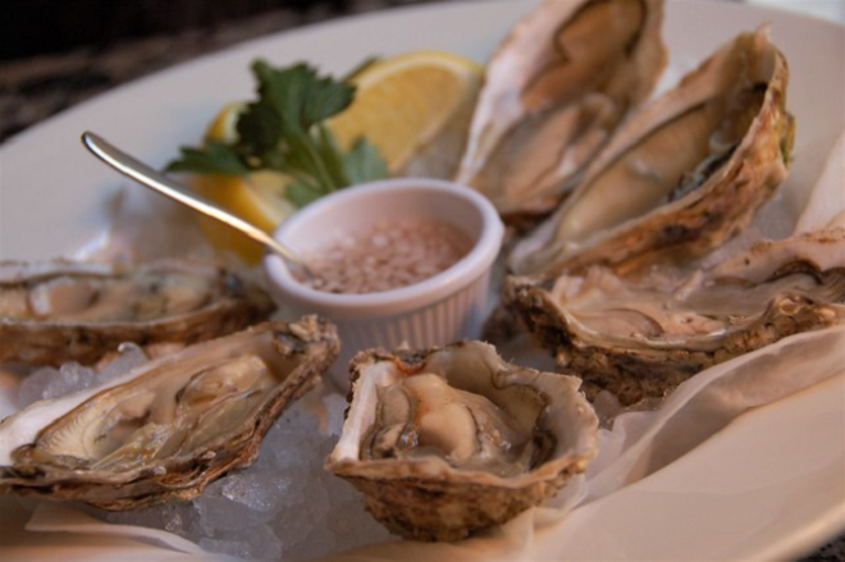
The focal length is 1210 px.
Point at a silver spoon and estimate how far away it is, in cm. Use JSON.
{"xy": [187, 197], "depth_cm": 33.6}
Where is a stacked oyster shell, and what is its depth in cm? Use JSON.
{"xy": [677, 170], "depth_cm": 34.4}
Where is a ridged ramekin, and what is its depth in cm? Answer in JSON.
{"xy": [407, 304], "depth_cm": 32.3}
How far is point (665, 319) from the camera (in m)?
0.295
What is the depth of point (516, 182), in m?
0.391
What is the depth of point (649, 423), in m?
0.268
